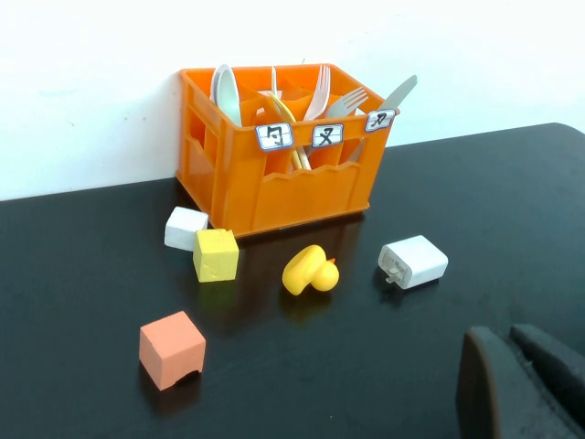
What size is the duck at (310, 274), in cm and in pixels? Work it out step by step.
Physical size ~ 4.8 cm
Edge pixels: (292, 293), (327, 258)
Size in the image = sqrt((327 - 292)**2 + (293 - 258)**2) = 49 px
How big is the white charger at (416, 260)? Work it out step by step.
Physical size ~ 6.4 cm
Edge pixels: (383, 270), (443, 253)
Size in the image = sqrt((443 - 383)**2 + (270 - 253)**2) = 62 px
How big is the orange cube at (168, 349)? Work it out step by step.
Physical size ~ 5.0 cm
Edge pixels: (143, 362), (200, 334)
Size in the image = sqrt((200 - 143)**2 + (362 - 334)**2) = 64 px
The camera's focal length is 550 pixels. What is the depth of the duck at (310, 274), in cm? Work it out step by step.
Distance from the camera = focal length * physical size / size in the image = 550 * 4.8 / 49 = 53.9 cm
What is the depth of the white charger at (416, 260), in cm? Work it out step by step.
Distance from the camera = focal length * physical size / size in the image = 550 * 6.4 / 62 = 56.8 cm
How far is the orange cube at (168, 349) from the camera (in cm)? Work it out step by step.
Distance from the camera = focal length * physical size / size in the image = 550 * 5.0 / 64 = 43.0 cm
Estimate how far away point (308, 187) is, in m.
0.59
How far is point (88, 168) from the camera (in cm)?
60.3
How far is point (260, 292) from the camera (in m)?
0.53
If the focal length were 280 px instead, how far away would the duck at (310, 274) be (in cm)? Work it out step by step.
Distance from the camera = focal length * physical size / size in the image = 280 * 4.8 / 49 = 27.4 cm
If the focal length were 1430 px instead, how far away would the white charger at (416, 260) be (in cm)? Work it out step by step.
Distance from the camera = focal length * physical size / size in the image = 1430 * 6.4 / 62 = 147.6 cm
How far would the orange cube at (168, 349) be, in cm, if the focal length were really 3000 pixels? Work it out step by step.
Distance from the camera = focal length * physical size / size in the image = 3000 * 5.0 / 64 = 234.4 cm
